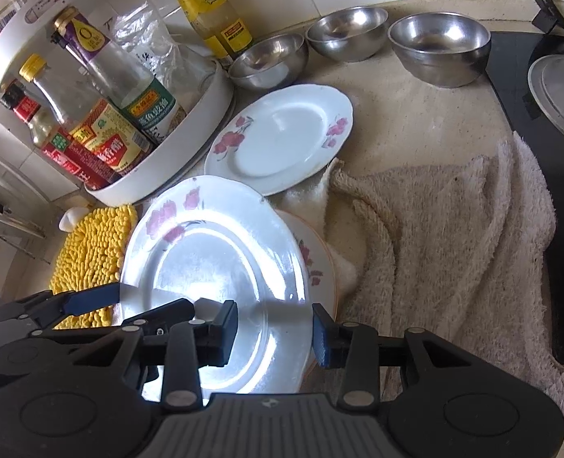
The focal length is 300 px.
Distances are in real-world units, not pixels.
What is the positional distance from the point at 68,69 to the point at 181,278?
295 millimetres

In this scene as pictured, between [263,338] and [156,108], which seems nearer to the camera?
[263,338]

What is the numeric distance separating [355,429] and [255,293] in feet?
0.320

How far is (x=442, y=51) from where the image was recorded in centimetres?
26.2

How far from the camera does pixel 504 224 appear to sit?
0.167 metres

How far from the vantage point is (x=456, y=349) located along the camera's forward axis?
73mm

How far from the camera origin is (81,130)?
11.15 inches

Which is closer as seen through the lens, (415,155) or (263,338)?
(263,338)

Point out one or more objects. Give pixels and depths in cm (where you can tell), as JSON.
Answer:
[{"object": "small plate", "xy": [280, 140], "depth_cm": 31.5}, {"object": "stove", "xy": [531, 127]}, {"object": "bowls", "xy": [440, 48]}, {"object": "bottle tray", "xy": [182, 148], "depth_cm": 35.0}]

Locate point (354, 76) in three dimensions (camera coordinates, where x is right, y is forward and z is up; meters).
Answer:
(0.092, 0.338, 0.189)

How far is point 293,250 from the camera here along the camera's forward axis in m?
0.128

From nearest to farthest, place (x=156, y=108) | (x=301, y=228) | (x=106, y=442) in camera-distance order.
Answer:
(x=106, y=442), (x=301, y=228), (x=156, y=108)

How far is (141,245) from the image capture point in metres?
0.181

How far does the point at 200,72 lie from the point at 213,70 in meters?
0.019

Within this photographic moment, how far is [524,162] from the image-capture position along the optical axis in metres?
0.175

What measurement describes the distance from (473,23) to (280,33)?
30.3 centimetres

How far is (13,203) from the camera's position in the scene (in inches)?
16.73

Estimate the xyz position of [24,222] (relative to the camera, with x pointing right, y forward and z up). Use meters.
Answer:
(-0.515, 0.450, 0.017)
